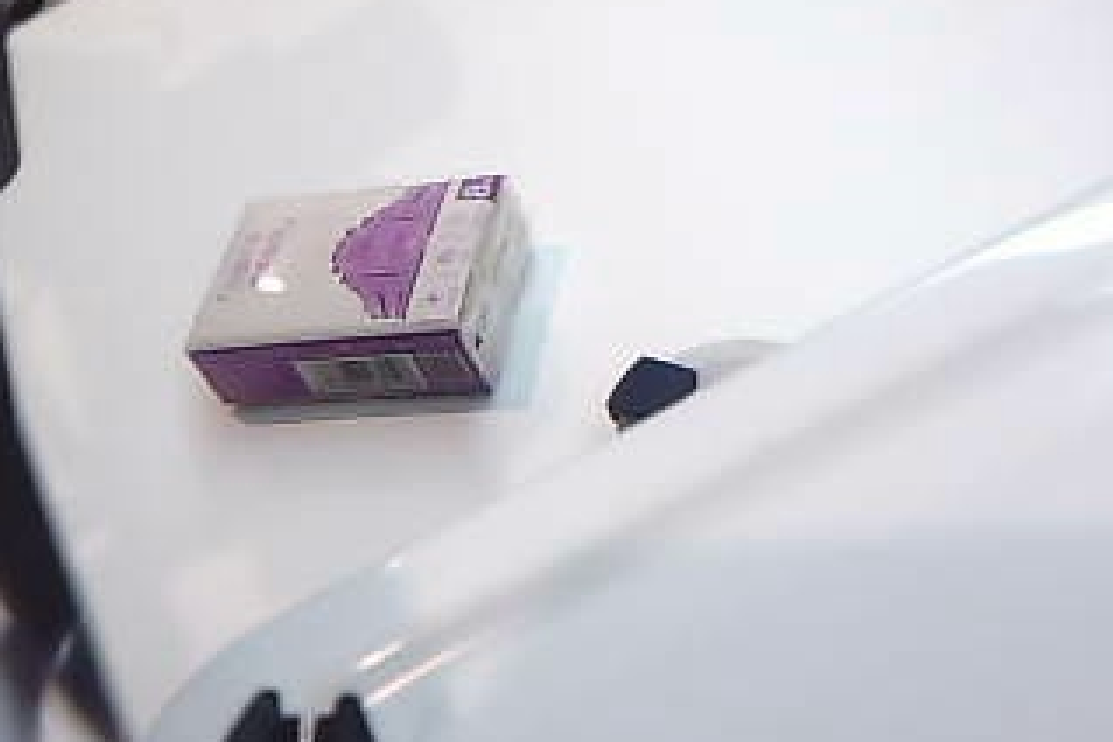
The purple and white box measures fifty-six millimetres across.
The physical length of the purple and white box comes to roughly eighty millimetres.
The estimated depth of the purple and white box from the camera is three hundred eighty-three millimetres.
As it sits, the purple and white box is twenty-nine millimetres tall.
